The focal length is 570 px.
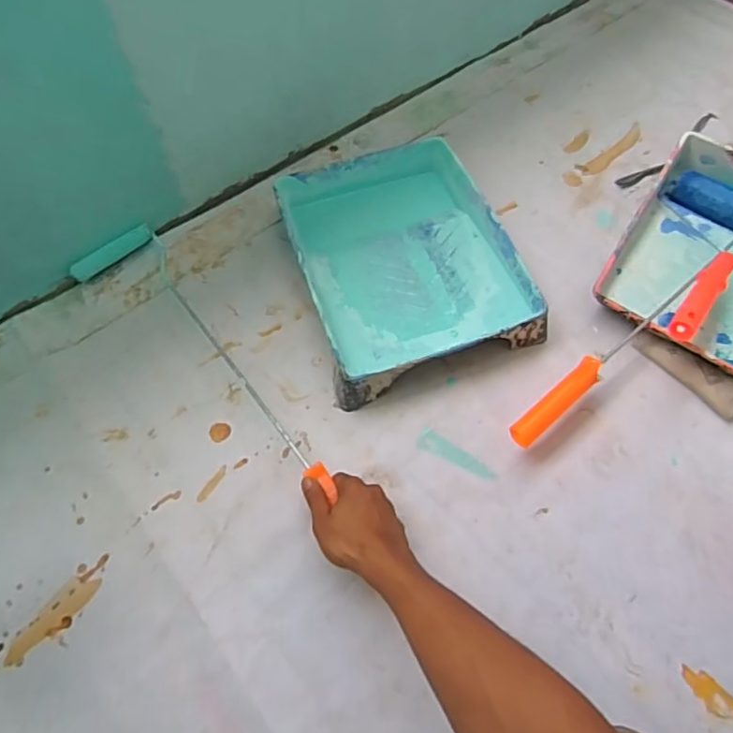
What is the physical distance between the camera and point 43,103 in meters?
0.59

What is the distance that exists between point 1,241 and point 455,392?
569 millimetres

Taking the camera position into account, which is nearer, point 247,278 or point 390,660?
point 390,660

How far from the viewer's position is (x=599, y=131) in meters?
0.89

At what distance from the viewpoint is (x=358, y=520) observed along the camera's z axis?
57.5 centimetres

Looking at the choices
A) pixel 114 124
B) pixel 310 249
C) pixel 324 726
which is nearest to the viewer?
pixel 324 726

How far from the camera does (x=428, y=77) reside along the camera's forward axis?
0.92m

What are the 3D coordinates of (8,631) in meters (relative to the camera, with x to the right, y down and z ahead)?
(-0.337, 0.242, 0.621)

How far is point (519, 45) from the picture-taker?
3.210 feet

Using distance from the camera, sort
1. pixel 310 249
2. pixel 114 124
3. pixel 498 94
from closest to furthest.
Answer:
pixel 114 124 < pixel 310 249 < pixel 498 94

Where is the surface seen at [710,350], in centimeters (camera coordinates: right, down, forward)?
(42.8, -2.3, 68.2)

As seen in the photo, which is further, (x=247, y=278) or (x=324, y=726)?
(x=247, y=278)

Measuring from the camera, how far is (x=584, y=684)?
0.58m

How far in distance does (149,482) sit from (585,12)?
113.0cm

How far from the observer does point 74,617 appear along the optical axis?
62.4 centimetres

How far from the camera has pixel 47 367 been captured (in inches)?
28.83

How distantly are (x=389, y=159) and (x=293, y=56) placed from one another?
19.9 centimetres

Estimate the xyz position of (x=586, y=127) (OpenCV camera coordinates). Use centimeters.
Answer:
(37.8, -41.1, 89.3)

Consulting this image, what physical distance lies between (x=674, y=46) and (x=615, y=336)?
2.218 feet

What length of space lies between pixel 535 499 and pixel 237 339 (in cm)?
40.9

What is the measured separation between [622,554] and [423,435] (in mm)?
243

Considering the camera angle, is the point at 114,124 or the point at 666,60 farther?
the point at 666,60

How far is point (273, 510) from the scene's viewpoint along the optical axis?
65.8 centimetres
